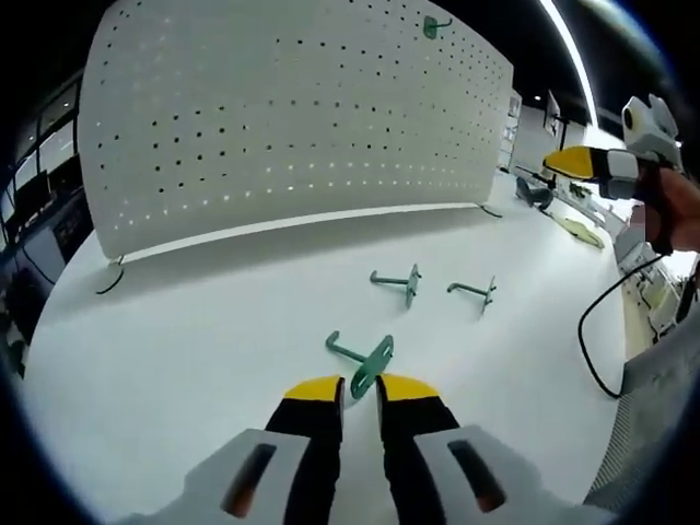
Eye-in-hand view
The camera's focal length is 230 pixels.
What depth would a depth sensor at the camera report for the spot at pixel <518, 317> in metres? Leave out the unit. 0.184
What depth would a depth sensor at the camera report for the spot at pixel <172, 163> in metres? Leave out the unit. 0.166
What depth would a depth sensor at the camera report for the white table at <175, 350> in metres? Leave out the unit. 0.121
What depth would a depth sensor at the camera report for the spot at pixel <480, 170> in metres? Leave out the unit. 0.400
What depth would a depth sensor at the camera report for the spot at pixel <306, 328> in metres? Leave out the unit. 0.159
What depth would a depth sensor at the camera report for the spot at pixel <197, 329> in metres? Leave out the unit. 0.140
